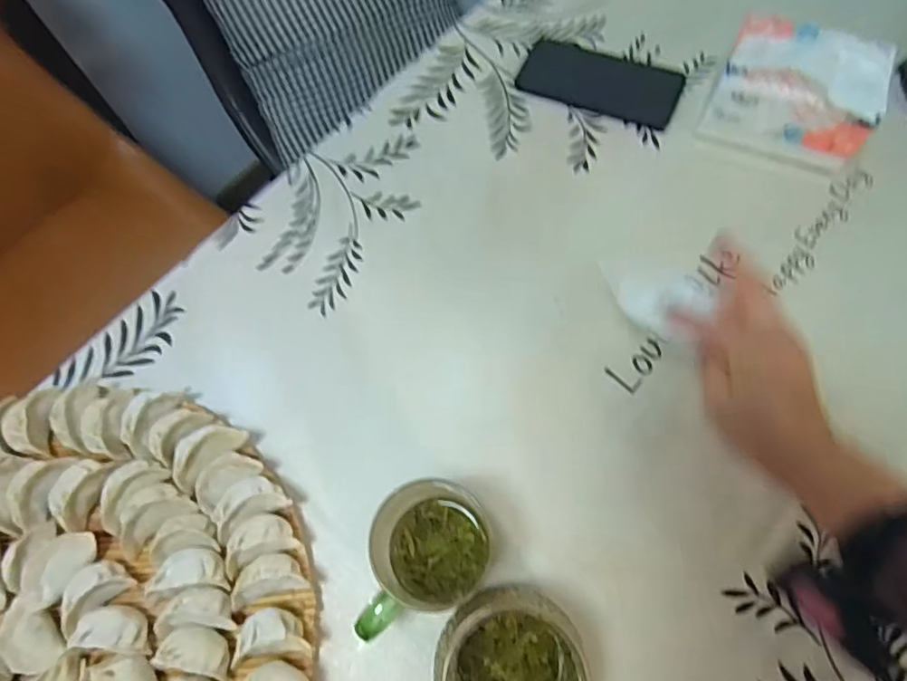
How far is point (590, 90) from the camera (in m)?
0.552
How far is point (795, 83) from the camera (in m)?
0.457
